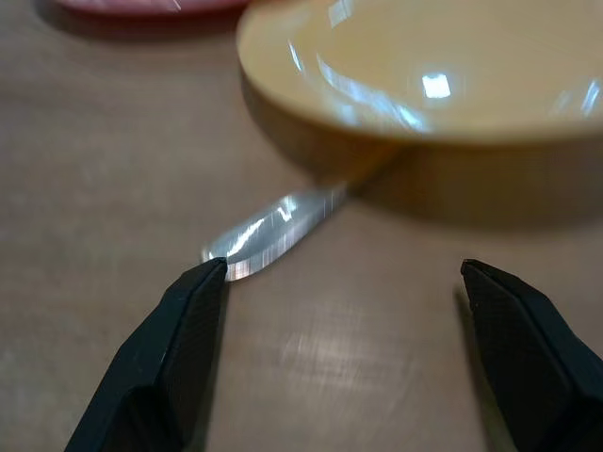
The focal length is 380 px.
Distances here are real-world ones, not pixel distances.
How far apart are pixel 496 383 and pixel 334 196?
6.9 cm

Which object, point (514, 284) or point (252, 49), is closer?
point (514, 284)

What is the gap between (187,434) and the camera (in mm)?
74

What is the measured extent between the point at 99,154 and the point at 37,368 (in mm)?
79

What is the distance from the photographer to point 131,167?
14.1 centimetres

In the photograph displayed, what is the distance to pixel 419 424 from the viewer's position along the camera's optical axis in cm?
8.9

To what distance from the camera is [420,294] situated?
10.7 centimetres

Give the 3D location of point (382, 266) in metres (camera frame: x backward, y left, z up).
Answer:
(-0.112, -0.024, -0.013)

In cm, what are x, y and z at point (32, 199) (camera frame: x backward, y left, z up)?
(-13.4, 9.3, 0.8)

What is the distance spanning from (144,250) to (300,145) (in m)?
0.065

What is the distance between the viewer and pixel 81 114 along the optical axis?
0.162m

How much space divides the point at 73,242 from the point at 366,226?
0.303 feet

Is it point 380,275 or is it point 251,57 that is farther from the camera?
point 251,57

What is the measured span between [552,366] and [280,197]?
0.282ft

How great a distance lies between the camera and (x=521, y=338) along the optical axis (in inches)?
3.02

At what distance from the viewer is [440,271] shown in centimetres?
11.1

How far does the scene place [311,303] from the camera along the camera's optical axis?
0.352 feet

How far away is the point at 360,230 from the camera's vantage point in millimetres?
120

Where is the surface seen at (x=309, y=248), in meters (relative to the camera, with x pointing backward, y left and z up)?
(-0.118, -0.003, -0.008)

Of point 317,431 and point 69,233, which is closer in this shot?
point 317,431

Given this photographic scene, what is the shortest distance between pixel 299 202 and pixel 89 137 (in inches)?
3.60
